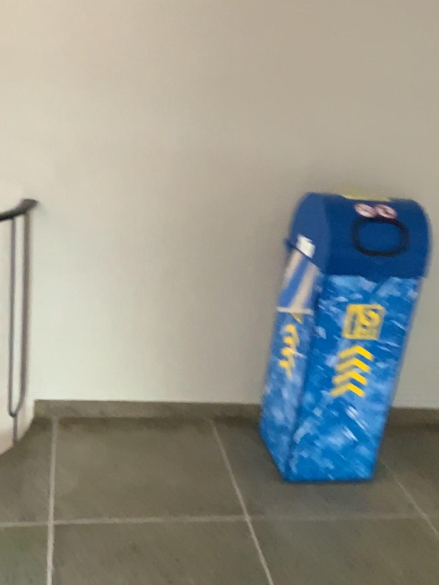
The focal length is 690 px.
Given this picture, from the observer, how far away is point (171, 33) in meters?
2.46

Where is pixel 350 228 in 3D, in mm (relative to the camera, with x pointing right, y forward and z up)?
(447, 2372, 219)

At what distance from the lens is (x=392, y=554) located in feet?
7.54

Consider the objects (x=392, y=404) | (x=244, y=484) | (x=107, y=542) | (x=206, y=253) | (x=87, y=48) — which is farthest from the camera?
(x=392, y=404)

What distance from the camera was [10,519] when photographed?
221 centimetres

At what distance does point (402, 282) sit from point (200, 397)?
1.05m

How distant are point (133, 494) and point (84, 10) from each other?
67.0 inches

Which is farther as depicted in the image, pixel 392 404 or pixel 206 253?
pixel 392 404

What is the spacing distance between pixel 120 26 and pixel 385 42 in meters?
0.99

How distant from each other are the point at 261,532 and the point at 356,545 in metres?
0.33

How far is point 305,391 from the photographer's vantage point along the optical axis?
2.50m

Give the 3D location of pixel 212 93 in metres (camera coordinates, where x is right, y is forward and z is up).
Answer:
(-0.03, 2.56, 0.73)

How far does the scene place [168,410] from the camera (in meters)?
2.96

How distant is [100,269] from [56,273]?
18cm

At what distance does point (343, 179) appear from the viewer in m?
2.79

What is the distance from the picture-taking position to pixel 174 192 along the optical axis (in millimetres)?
2659

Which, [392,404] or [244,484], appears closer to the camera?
[244,484]

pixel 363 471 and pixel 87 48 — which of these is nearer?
pixel 87 48

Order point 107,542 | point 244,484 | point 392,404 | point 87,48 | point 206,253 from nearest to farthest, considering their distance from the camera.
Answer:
point 107,542 < point 87,48 < point 244,484 < point 206,253 < point 392,404

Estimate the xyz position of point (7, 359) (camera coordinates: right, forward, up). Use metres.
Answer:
(-0.86, 2.75, -0.27)

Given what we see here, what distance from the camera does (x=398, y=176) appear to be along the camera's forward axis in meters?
2.82

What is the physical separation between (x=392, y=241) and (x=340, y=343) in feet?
1.32

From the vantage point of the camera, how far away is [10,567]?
2016 mm
